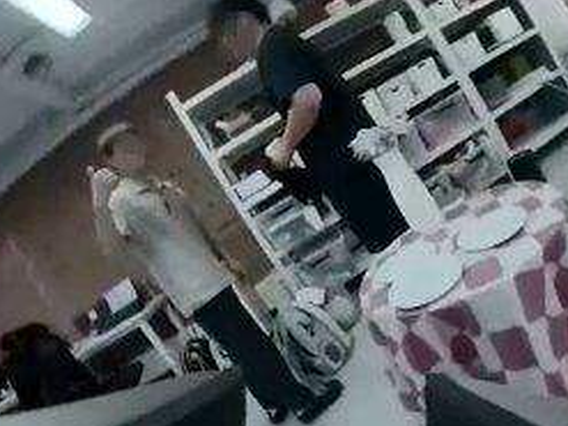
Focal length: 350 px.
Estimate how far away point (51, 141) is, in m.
2.754
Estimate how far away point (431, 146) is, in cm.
252.8
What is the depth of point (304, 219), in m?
2.282
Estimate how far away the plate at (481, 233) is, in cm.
70.9
